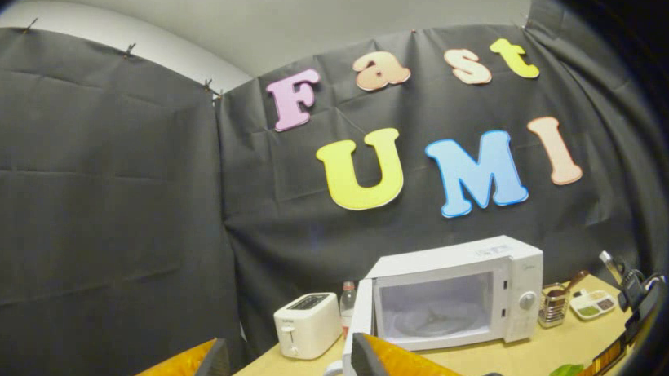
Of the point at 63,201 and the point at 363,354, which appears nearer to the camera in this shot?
the point at 363,354

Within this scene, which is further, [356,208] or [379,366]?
[356,208]

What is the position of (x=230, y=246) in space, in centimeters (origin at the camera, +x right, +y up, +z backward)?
(-47.3, -30.1, -109.4)

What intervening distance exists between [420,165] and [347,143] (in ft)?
1.045

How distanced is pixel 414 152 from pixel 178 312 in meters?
1.122

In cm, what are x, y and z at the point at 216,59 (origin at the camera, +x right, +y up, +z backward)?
(-119.9, 170.1, -238.4)

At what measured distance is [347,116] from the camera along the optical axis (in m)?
1.135

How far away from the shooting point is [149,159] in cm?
85.4

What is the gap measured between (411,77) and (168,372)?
1.273 metres

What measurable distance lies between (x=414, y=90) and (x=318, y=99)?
1.514ft

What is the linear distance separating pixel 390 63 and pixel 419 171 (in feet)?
2.049

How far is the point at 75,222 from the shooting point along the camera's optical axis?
492mm

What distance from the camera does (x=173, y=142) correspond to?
1003 millimetres

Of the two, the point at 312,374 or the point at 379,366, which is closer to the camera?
the point at 379,366

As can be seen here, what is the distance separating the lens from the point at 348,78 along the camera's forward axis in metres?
1.184

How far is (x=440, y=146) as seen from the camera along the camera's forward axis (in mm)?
951

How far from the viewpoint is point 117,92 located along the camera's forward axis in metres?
0.765

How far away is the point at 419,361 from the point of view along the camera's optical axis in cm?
9.3

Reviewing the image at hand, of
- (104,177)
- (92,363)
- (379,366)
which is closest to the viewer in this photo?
(379,366)

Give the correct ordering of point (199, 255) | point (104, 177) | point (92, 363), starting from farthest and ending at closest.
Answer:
1. point (199, 255)
2. point (104, 177)
3. point (92, 363)

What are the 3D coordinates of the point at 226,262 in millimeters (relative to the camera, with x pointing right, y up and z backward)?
(-473, -369, -1035)

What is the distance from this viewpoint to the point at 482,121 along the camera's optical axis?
2.989ft

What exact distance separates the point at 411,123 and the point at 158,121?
1093mm
